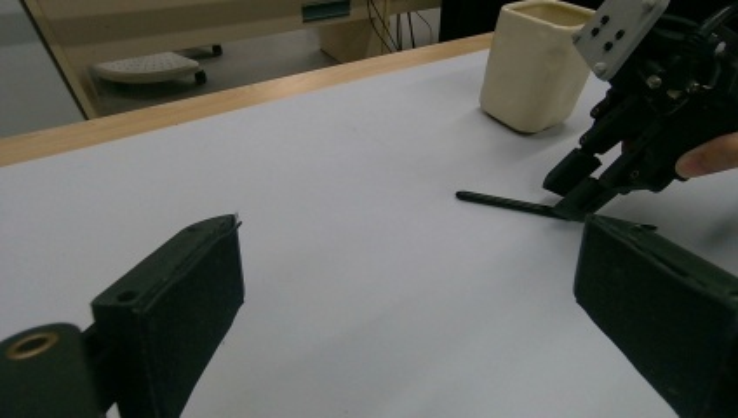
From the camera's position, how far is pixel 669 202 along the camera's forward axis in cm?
31.9

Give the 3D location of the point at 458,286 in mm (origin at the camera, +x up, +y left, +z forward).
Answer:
(-51, -59, 249)

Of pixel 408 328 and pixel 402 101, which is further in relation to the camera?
pixel 402 101

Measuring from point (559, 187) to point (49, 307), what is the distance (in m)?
0.361

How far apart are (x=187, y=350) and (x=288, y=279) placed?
0.179 meters

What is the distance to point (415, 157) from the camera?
1.162ft

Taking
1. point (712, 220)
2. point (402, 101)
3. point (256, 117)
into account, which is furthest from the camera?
point (402, 101)

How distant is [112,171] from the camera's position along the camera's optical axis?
1.059 feet

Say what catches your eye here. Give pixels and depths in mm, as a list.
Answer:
- pen (505, 202): 307 mm

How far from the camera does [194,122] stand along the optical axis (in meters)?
0.386

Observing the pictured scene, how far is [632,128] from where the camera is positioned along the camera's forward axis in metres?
0.259

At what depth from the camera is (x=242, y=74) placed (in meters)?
1.857

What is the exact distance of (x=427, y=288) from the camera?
0.811 ft

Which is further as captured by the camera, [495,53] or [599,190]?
[495,53]

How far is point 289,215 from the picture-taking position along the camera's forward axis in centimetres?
29.2

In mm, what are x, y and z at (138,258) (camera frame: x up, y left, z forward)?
(-34, 157, 255)

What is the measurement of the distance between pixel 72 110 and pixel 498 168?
1.383 metres

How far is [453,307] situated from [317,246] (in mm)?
102
